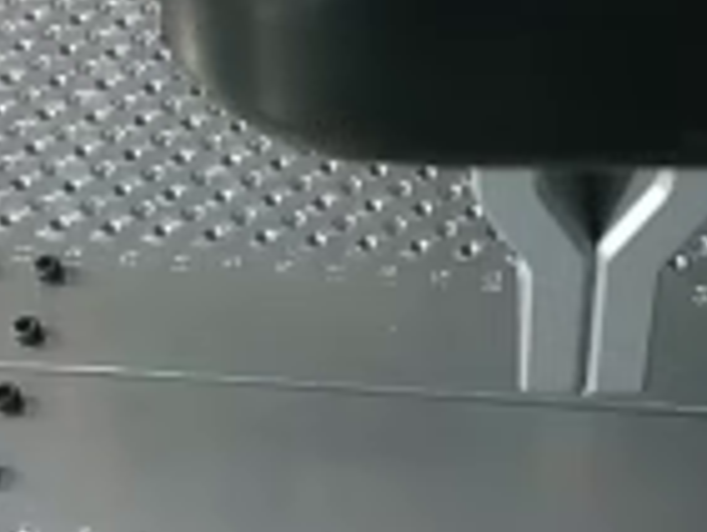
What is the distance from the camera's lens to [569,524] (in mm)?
503

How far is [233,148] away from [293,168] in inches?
1.07

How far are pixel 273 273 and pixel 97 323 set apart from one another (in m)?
0.07

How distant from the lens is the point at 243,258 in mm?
588

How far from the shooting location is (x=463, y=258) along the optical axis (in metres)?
0.58

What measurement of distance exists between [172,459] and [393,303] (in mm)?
102

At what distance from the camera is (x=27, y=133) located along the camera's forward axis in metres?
0.64

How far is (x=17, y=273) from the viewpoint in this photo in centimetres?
58.6

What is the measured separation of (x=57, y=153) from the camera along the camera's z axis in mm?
628

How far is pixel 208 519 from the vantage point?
20.14 inches

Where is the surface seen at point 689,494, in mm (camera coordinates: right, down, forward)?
(114, 78, 509)

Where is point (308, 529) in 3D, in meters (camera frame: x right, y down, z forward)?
(-0.015, 0.087, 0.507)

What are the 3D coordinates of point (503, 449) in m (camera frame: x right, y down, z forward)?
(0.052, 0.064, 0.525)

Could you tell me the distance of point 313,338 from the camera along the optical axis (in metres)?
0.56

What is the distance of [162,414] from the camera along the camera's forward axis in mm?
540
